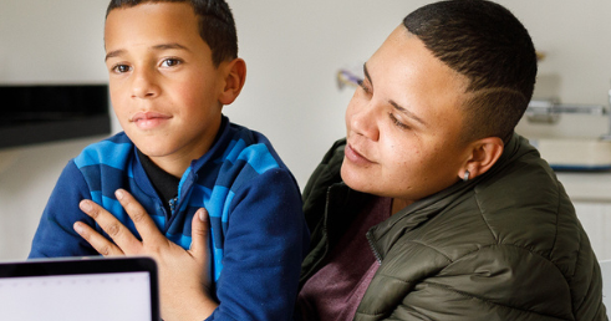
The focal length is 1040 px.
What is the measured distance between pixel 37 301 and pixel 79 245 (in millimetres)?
633

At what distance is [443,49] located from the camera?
4.56 feet

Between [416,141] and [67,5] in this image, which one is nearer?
[416,141]

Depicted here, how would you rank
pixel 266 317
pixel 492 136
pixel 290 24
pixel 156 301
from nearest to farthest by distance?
1. pixel 156 301
2. pixel 266 317
3. pixel 492 136
4. pixel 290 24

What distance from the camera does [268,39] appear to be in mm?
3431

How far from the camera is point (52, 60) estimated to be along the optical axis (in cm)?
386

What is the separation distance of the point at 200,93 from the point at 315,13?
195 cm

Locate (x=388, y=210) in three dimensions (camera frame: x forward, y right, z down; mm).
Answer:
(1513, 121, 73)

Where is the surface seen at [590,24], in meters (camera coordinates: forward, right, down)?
(2.95, 0.81, -0.39)

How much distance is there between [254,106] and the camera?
138 inches

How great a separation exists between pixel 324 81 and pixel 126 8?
1.89m

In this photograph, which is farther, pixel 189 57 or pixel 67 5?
pixel 67 5

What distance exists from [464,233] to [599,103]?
5.82ft

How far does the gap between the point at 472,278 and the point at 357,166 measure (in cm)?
25

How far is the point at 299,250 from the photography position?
131 centimetres

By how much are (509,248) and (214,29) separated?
0.54m

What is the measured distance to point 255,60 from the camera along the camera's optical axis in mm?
3464

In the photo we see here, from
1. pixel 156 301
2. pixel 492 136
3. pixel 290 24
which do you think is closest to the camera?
pixel 156 301

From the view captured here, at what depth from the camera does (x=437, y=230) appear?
1.35 metres

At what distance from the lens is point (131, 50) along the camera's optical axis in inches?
57.6

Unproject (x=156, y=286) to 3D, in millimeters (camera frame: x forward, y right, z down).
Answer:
(784, -111, 94)

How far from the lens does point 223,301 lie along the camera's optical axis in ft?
4.04
